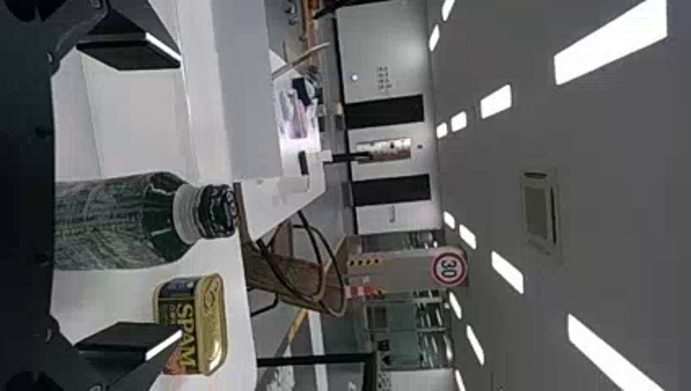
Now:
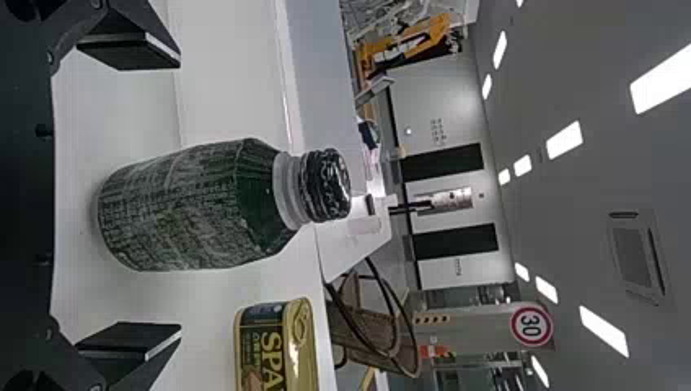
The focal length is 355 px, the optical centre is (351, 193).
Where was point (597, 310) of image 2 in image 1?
[505, 255]
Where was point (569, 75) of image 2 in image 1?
[508, 38]
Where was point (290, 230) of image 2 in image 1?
[188, 244]
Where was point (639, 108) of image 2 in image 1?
[559, 79]
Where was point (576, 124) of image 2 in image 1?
[507, 88]
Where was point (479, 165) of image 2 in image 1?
[420, 117]
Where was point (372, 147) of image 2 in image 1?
[307, 104]
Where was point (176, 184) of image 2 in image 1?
[93, 213]
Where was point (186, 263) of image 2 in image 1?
[105, 266]
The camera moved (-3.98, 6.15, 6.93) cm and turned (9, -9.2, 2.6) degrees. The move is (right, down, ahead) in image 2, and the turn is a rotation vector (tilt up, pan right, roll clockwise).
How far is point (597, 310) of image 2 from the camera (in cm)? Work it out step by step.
Same point in image 1: (505, 255)
Lens distortion: small
With the camera's turn undone = (505, 255) rotated by (-9, 9.2, -2.6) degrees = (592, 314)
Disparity in x = 592 − 597 = -5 px, too small to triangulate
Depth by eye ≈ 442.9 cm
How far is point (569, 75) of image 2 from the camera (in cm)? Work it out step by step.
Same point in image 1: (508, 38)
Lens distortion: small
With the camera's turn undone = (508, 38) rotated by (-9, 9.2, -2.6) degrees = (564, 82)
Disparity in y = 82 − 75 = 7 px, too small to triangulate
Depth by eye ≈ 421.4 cm
